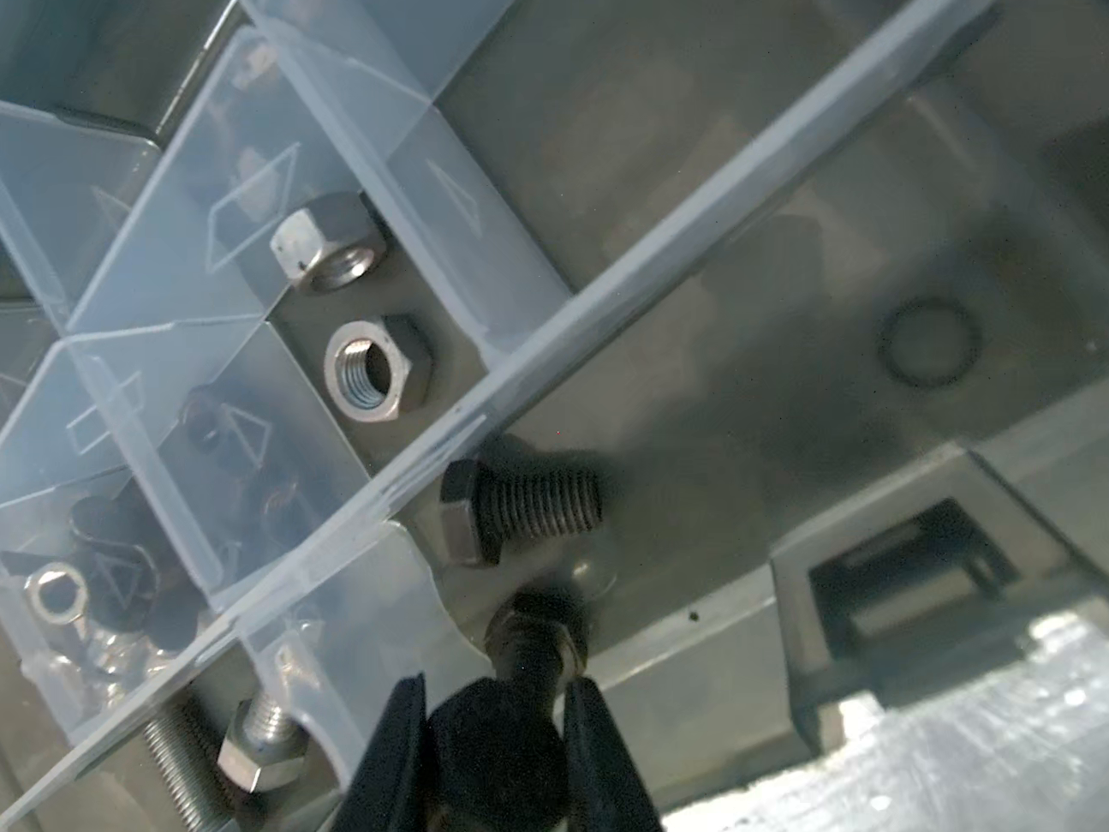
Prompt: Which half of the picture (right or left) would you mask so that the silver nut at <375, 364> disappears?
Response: left

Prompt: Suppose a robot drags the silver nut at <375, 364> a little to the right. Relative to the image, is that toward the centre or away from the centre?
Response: toward the centre

